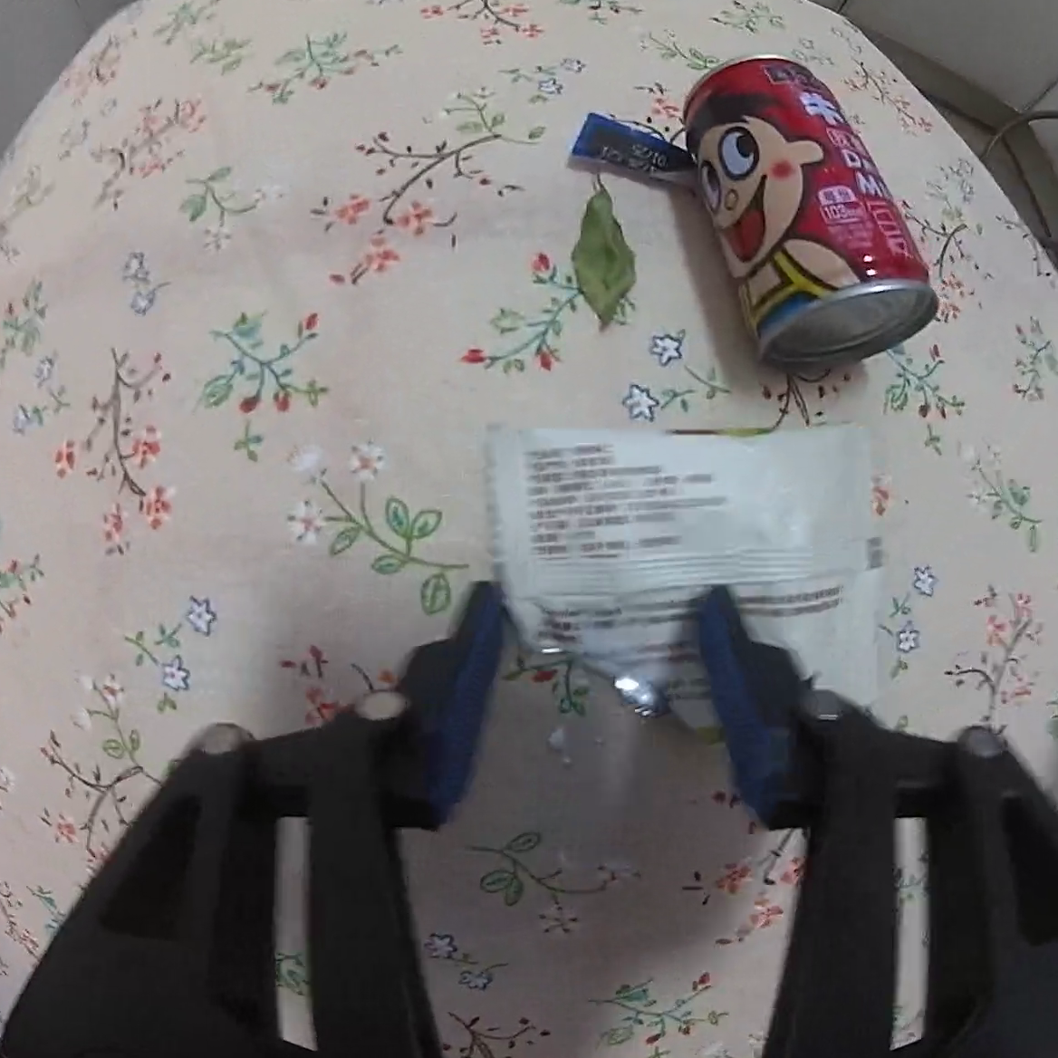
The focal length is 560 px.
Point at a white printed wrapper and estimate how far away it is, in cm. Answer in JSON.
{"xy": [611, 527], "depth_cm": 13.3}
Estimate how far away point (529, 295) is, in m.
0.14
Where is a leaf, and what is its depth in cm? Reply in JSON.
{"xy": [601, 254], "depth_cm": 15.1}
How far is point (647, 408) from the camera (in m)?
0.14
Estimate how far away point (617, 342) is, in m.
0.15
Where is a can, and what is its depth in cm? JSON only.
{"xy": [822, 257], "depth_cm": 11.3}
